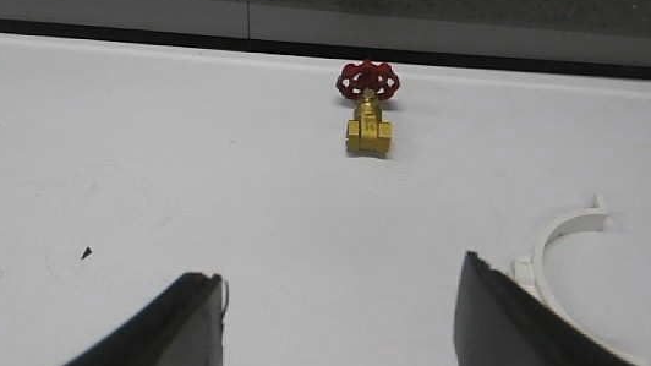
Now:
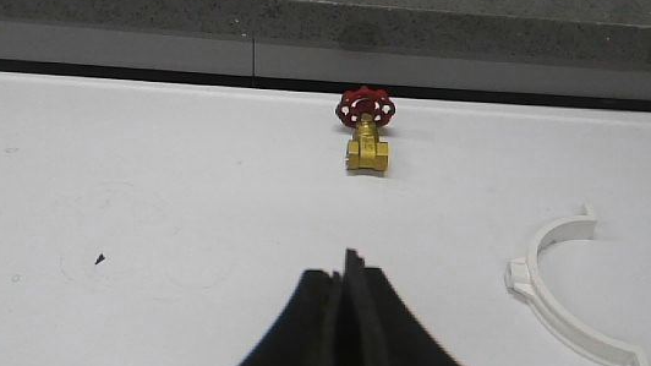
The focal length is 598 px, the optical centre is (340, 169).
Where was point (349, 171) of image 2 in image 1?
[349, 153]
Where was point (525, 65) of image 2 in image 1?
[542, 31]
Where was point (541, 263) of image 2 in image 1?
[546, 260]
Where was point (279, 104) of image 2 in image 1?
[276, 71]
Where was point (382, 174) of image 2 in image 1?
[383, 155]
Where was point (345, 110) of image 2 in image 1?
[346, 83]
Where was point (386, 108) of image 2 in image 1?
[389, 81]
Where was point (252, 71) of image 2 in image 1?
[247, 33]
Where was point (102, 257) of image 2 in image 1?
[88, 251]
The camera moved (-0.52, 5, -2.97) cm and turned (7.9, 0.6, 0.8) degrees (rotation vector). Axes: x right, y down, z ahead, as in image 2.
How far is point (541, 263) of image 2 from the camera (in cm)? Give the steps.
Same point in image 1: (546, 260)
Lens distortion: small
Corrected for the turn = (546, 260) rotated by (-7.9, -0.6, -0.8) degrees = (547, 343)
Parallax in y = 343 − 263 = 80 px
Pixels from centre = 343 − 169 = 174 px
Depth = (focal length × move down − pixels from centre × move ahead) / parallax = (598 × 5 − 174 × (-2.97)) / 80 = (2990 − (-516.78)) / 80 = 3506.78 / 80 = 43.8 cm
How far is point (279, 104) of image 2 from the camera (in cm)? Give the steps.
Same point in image 1: (276, 71)
Lens distortion: small
Corrected for the turn = (276, 71) rotated by (-7.9, -0.6, -0.8) degrees = (270, 155)
Parallax in y = 155 − 104 = 51 px
Pixels from centre = 155 − 169 = -14 px
Depth = (focal length × move down − pixels from centre × move ahead) / parallax = (598 × 5 − (-14) × (-2.97)) / 51 = (2990 − 41.58) / 51 = 2948.42 / 51 = 57.8 cm
